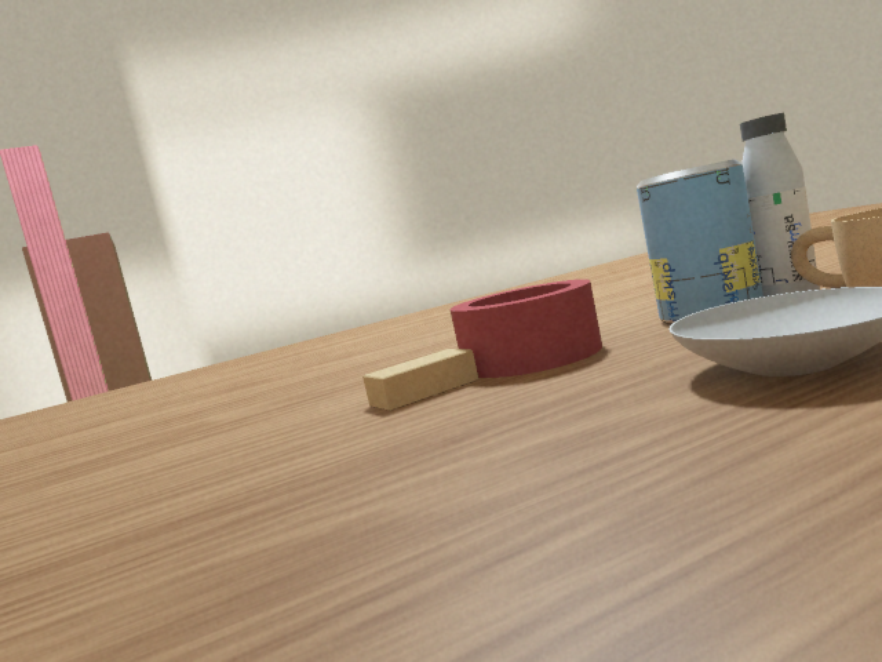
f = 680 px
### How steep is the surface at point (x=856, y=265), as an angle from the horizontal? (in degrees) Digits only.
84

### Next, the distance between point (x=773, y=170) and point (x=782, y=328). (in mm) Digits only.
165

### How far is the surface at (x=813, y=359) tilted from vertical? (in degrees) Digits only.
56

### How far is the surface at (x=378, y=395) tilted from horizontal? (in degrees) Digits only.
89

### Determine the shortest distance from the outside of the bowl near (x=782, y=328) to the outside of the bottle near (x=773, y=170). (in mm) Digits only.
123

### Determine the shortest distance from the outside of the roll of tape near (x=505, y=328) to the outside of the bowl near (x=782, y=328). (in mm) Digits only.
88

